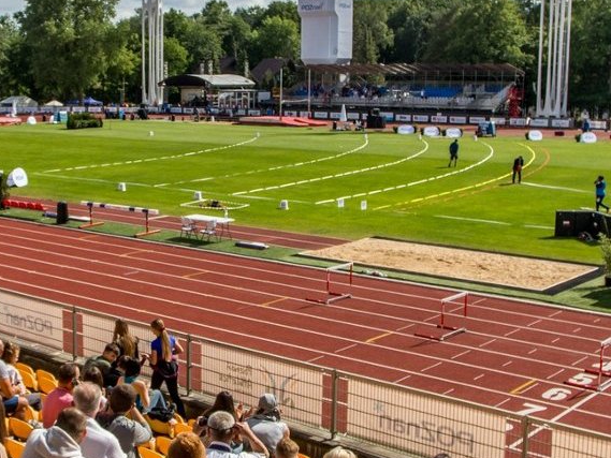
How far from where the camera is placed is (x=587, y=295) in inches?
875

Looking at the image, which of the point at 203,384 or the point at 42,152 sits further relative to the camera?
the point at 42,152

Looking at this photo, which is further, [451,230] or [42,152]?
[42,152]

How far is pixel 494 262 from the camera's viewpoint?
2492 cm

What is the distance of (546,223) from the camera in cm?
3152

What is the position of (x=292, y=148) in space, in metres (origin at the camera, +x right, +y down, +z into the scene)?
(-0.98, -4.71, 55.05)

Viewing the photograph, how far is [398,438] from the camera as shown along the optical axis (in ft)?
33.9

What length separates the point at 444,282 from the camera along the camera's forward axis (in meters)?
22.5

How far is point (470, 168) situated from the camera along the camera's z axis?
148ft

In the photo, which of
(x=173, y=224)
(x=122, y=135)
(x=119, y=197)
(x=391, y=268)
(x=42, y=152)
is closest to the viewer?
(x=391, y=268)

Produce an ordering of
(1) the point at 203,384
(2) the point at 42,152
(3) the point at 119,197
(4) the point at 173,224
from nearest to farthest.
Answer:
(1) the point at 203,384, (4) the point at 173,224, (3) the point at 119,197, (2) the point at 42,152

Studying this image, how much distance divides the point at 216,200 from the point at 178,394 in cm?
2357

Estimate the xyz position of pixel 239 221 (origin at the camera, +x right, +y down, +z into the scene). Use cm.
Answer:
(-222, -26, 3040)

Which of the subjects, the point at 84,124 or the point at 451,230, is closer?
the point at 451,230

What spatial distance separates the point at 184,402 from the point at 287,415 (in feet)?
4.31

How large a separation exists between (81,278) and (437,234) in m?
11.6

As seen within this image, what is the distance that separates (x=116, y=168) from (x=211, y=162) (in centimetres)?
540

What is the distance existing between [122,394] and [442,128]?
6358 cm

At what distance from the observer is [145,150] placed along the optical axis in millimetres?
53177

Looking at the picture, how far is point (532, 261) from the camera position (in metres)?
25.4

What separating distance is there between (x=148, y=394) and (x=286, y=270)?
43.5 ft

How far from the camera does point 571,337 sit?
18820 millimetres

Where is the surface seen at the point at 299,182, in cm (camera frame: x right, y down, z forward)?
(-46, -198, 4018)
